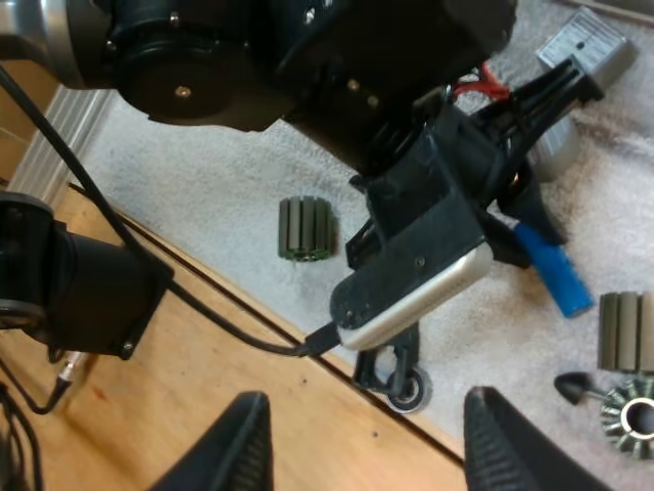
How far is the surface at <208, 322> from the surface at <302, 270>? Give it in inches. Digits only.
4.0
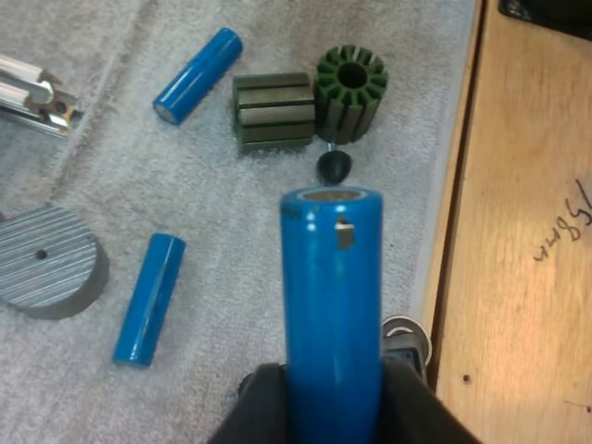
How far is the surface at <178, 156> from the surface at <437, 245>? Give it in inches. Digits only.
6.2
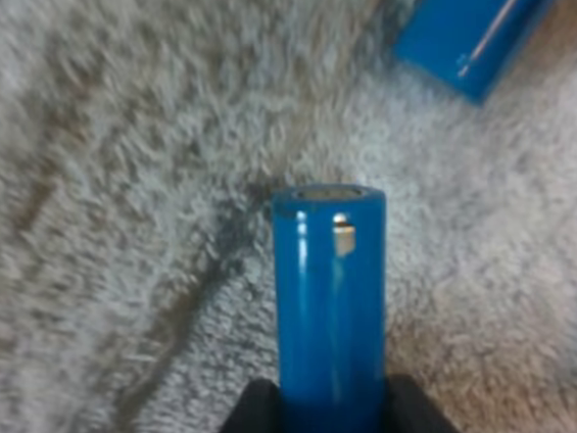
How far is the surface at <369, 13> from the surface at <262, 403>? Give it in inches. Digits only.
2.7
